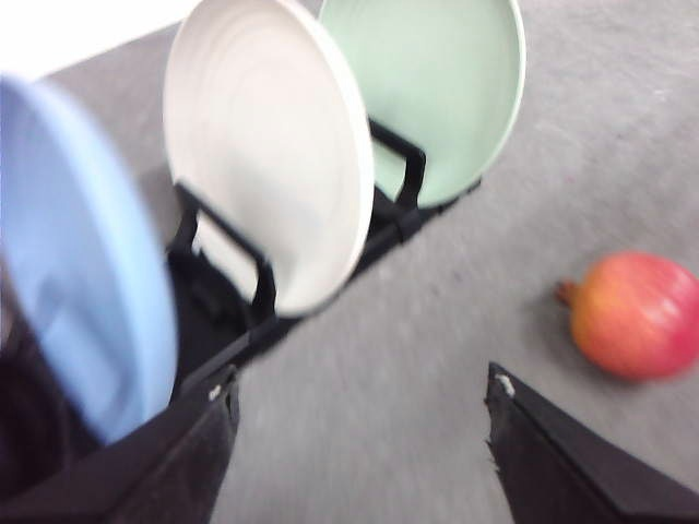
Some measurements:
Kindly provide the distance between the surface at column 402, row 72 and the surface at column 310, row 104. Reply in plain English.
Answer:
The real-world distance between the surface at column 402, row 72 and the surface at column 310, row 104 is approximately 14.1 cm.
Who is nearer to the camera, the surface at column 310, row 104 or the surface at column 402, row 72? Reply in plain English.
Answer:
Comparing how far the surface at column 310, row 104 and the surface at column 402, row 72 are from the camera, the nearer is the surface at column 310, row 104.
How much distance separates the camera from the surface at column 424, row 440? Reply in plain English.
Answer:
Relative to the camera, the surface at column 424, row 440 sits at a depth of 31.4 cm.
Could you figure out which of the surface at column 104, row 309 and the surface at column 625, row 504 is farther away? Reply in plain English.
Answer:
Of the surface at column 104, row 309 and the surface at column 625, row 504, the more distant from the viewpoint is the surface at column 104, row 309.
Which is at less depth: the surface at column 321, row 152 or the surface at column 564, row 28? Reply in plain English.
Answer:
Of the surface at column 564, row 28 and the surface at column 321, row 152, the one nearer the lens is the surface at column 321, row 152.
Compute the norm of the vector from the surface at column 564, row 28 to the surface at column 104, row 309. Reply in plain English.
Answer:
The distance from the surface at column 564, row 28 to the surface at column 104, row 309 is 64.9 cm.
